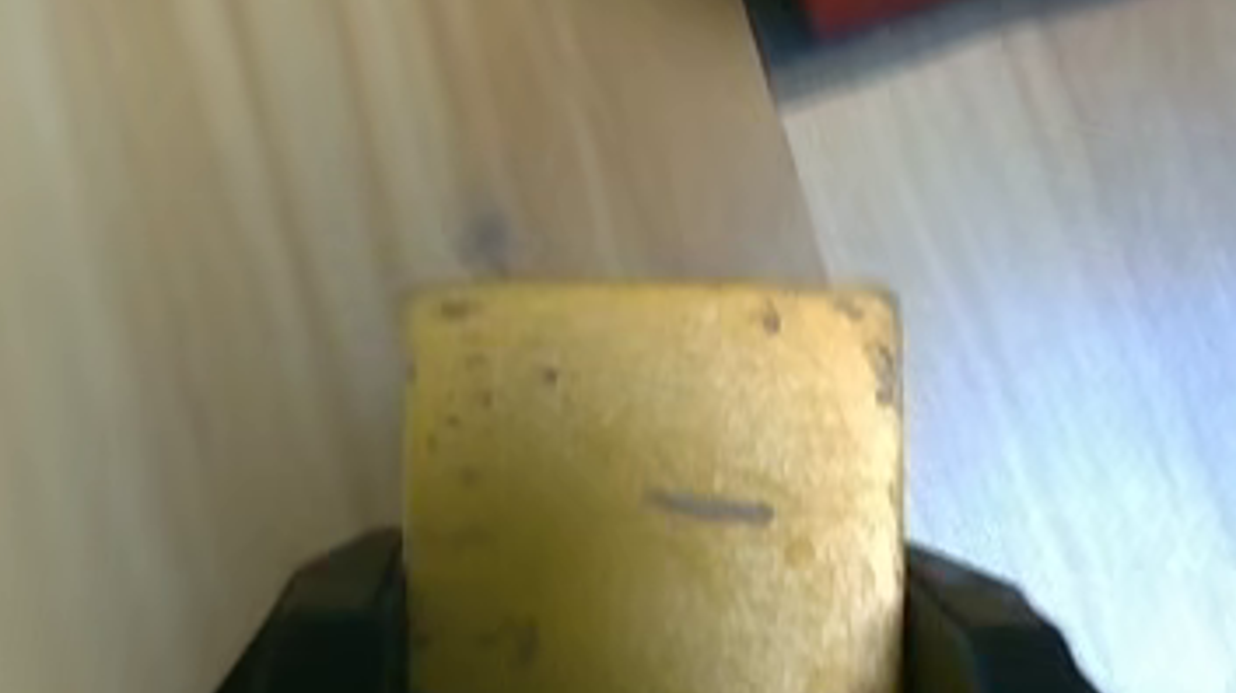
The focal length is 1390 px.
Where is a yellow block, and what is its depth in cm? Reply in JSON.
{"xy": [649, 470], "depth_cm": 10.9}
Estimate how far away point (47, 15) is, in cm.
16.6
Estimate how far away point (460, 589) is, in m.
0.110
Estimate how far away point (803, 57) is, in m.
0.150
